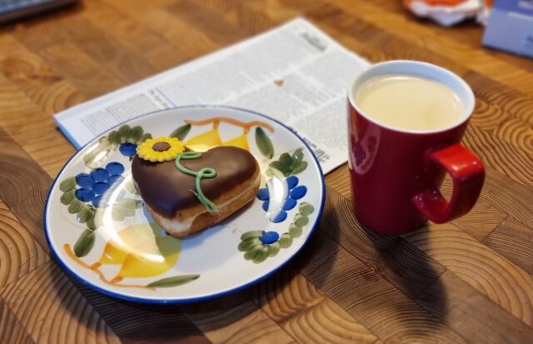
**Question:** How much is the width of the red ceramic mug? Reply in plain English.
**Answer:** Something like 11.1cm.

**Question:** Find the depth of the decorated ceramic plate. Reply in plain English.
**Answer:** Estimated at 54.8cm.

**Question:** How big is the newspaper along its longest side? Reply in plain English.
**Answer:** Around 27.8cm long.

